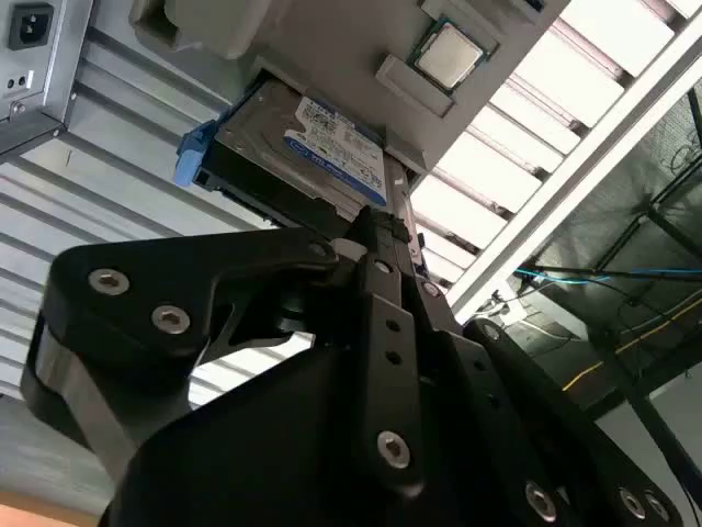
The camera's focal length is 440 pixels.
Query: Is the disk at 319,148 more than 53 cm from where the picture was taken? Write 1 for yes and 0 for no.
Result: 0
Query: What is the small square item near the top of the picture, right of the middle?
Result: A computer processor
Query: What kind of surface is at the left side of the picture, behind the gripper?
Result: A pale, ridged surface
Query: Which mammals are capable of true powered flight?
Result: Bats
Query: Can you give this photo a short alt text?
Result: A black robotic gripper reaches toward a hard drive, with a computer chip nearby.
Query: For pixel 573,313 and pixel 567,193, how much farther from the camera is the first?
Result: ~104.7 cm
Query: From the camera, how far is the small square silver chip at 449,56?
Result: ~27.0 cm
